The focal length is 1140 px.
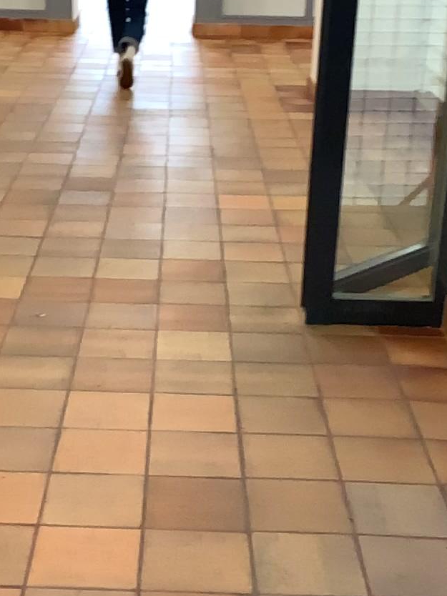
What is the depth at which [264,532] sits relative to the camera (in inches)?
108

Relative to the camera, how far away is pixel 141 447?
3.12m

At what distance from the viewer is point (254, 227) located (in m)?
4.98

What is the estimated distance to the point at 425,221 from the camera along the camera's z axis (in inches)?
186

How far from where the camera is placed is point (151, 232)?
4856mm

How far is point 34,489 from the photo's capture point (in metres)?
2.88

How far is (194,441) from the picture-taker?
10.4ft
